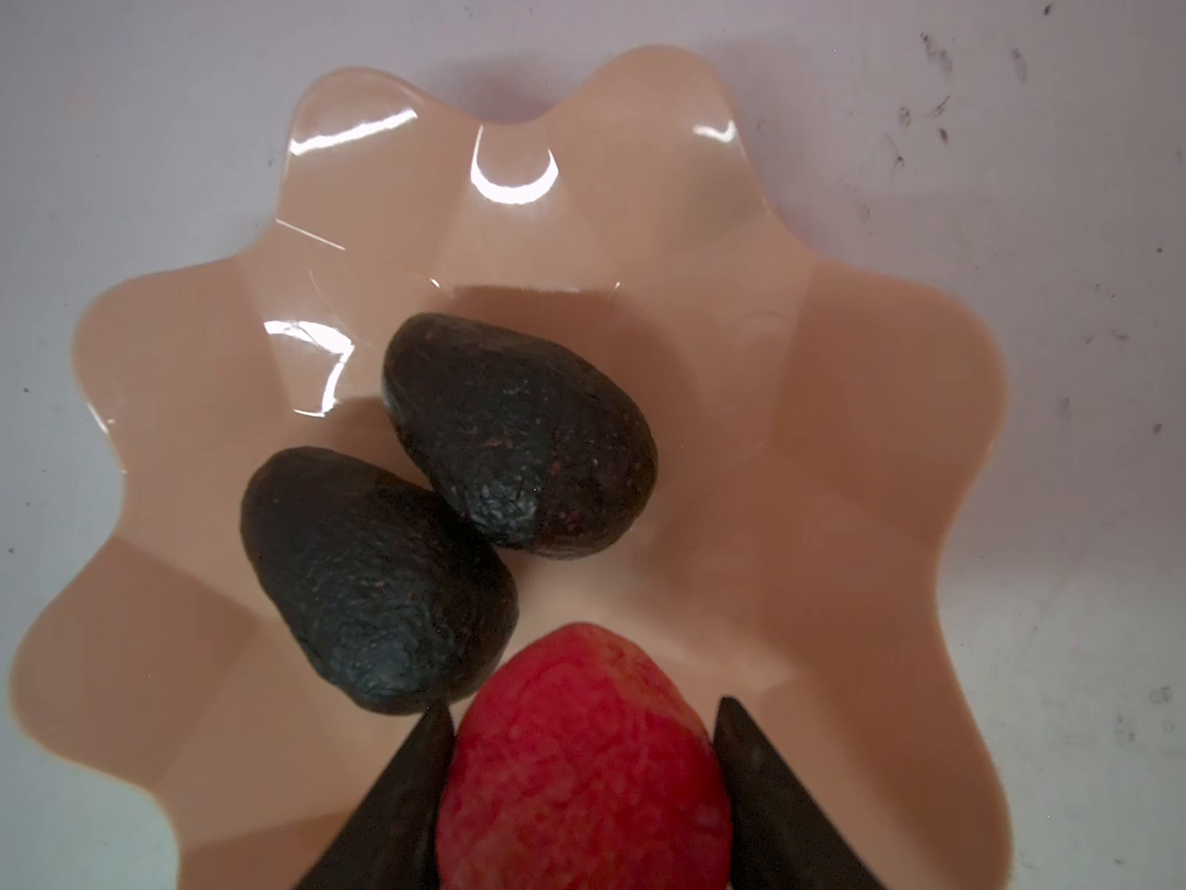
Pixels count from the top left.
How far does the avocado located at (527, 440) extend at its longest, in millimeters? No need to be exact. Answer in a sentence.
Answer: I make the avocado located at (527, 440) about 87 mm.
Estimate the avocado located at (527, 440)'s real width, not how big it looks in the image. [millimeters] No need to be exact. Tell me briefly.
Answer: About 51 mm across.
Find the depth of the fruit bowl. [millimeters] No need to be exact. Tell me briefly.
Answer: About 156 mm from the camera.
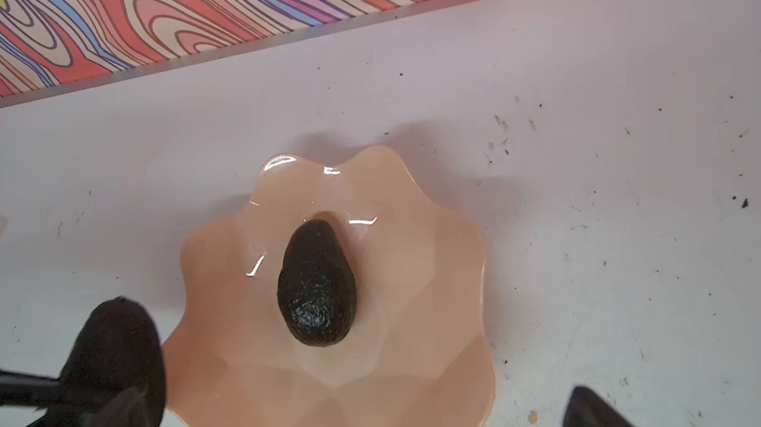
Find the depth of the avocado. [millimeters] No need to be exact. Tell me briefly.
Answer: About 323 mm from the camera.
